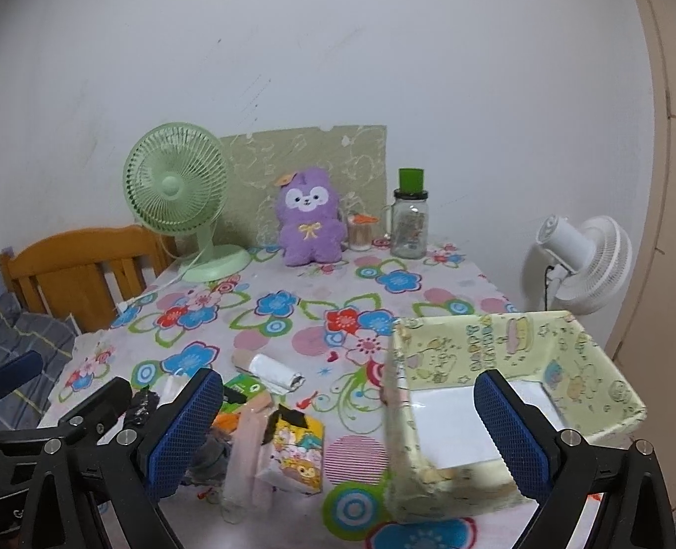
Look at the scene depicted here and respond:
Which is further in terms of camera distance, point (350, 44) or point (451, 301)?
point (350, 44)

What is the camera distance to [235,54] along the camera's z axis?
1.814 ft

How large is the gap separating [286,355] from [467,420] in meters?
0.23

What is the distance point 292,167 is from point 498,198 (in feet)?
1.77

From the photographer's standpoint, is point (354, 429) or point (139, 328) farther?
point (139, 328)

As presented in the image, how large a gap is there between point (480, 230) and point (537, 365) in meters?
0.56

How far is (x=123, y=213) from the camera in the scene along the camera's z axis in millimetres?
690

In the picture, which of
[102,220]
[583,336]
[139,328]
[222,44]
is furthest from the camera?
[102,220]

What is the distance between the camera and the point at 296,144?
66.4cm

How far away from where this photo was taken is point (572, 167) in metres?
0.67

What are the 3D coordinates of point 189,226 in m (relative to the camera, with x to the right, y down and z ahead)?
(-0.281, -0.093, 0.525)

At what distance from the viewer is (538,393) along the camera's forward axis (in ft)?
0.88

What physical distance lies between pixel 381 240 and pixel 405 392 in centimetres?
58.9

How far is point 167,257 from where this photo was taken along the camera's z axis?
711mm

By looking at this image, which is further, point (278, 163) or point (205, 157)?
point (278, 163)

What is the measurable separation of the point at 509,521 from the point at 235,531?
0.22m

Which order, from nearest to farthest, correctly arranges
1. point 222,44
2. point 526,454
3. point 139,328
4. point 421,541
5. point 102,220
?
point 526,454, point 421,541, point 139,328, point 222,44, point 102,220

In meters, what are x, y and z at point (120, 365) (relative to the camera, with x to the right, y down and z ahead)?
(-0.321, 0.129, 0.350)

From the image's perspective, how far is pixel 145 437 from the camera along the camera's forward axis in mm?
64

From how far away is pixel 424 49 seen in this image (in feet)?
1.84

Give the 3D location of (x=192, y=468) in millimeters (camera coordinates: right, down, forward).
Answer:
(-121, 157, 193)

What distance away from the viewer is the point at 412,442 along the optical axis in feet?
0.50

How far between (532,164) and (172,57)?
98.1 cm
